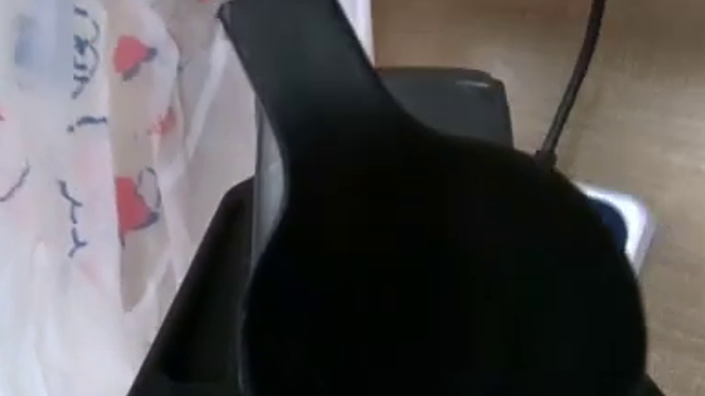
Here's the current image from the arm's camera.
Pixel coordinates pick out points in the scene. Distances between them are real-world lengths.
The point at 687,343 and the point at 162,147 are 0.29 m apart.
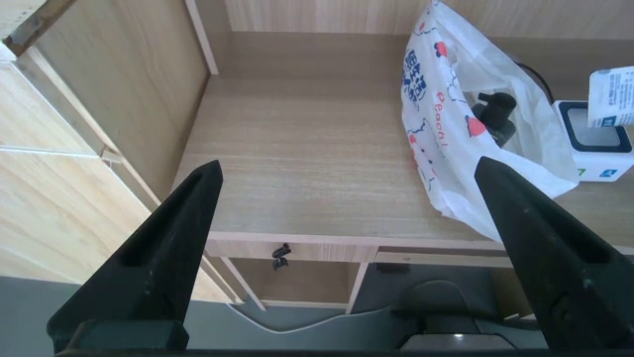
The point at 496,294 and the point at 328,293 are 0.55 m apart.
